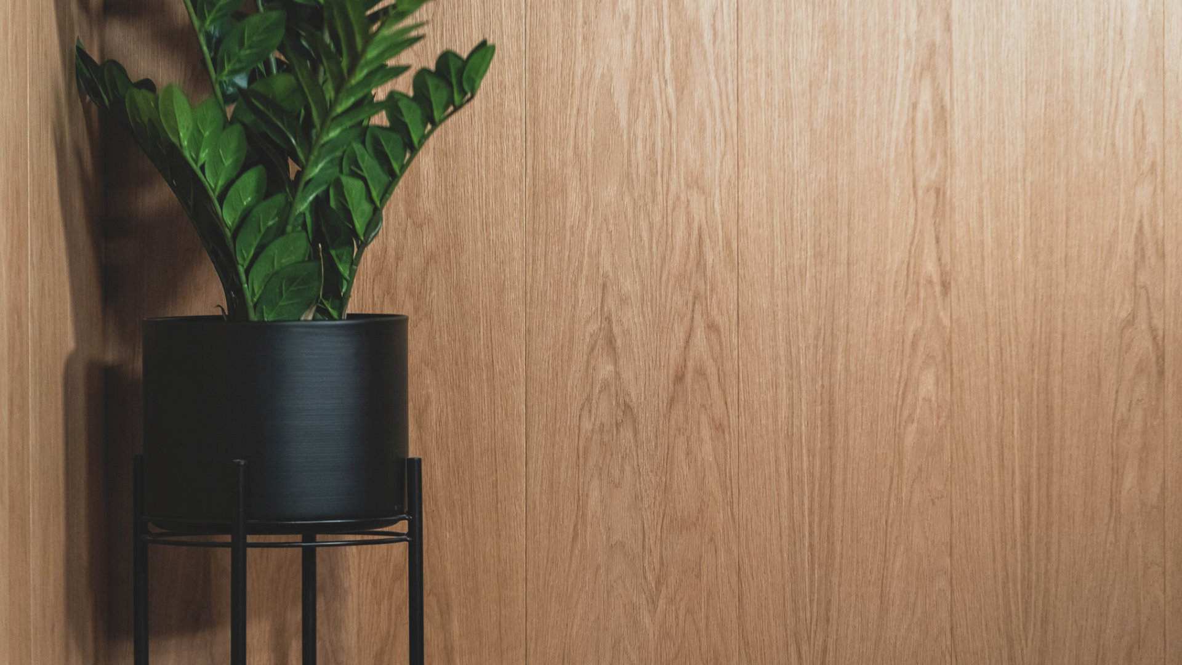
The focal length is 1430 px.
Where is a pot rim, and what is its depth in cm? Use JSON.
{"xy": [282, 323], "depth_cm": 133.2}
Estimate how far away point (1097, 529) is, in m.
1.77
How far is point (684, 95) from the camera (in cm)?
169.5
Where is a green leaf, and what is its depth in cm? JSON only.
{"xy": [309, 87], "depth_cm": 130.2}
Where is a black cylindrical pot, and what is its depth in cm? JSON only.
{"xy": [276, 419], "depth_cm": 132.8}
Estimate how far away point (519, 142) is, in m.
1.67
